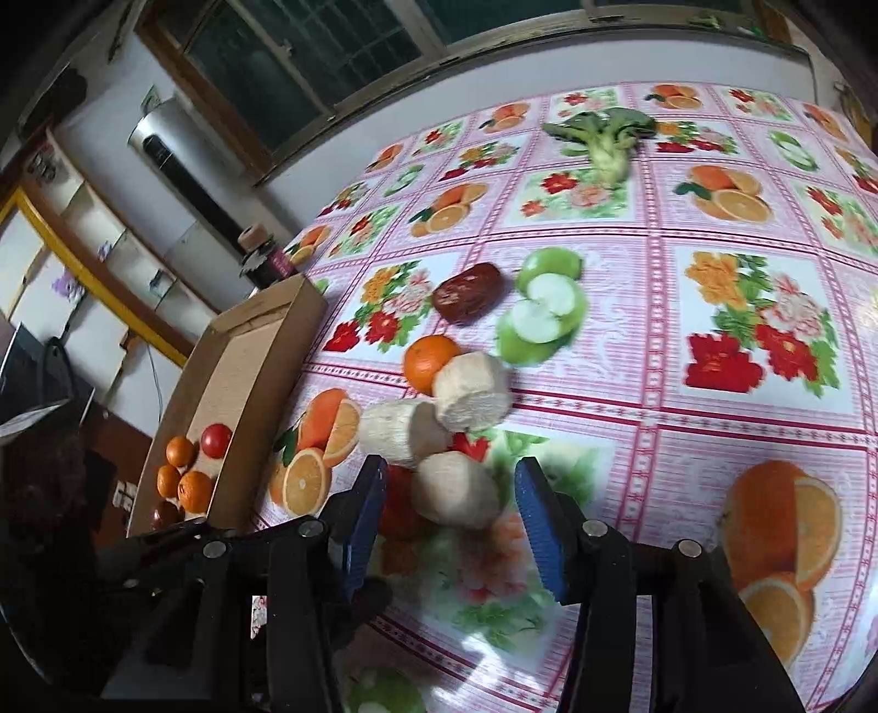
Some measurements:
If the dark bottle seen at [264, 264] tows the pale chunk behind it, which way is the pair heading in the image, left or right? Answer: left
Does hugging the left side of the frame give more or less clearance from the dark bottle seen at [264, 264] than hugging the right side? Answer: less
Would the pale chunk need a longer hook than the dark bottle seen at [264, 264] to pull it in to the camera? Answer: no
After rotating the image 180 degrees, would the pale chunk be shown lower than the dark bottle seen at [264, 264]? Answer: no
